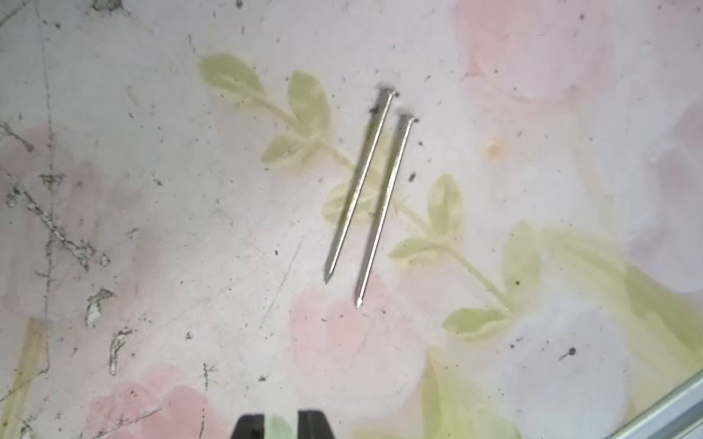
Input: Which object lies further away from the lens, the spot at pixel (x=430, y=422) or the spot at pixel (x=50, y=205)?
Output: the spot at pixel (x=430, y=422)
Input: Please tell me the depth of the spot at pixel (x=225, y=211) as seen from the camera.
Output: roughly 0.164 m
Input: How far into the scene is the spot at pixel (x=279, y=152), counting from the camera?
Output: roughly 0.163 m
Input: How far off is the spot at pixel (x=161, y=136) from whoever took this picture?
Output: roughly 0.153 m
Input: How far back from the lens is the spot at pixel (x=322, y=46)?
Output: roughly 0.156 m
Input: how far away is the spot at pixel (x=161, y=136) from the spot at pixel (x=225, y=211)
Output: roughly 0.036 m
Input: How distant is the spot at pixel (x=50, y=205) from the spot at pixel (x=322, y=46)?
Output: roughly 0.118 m
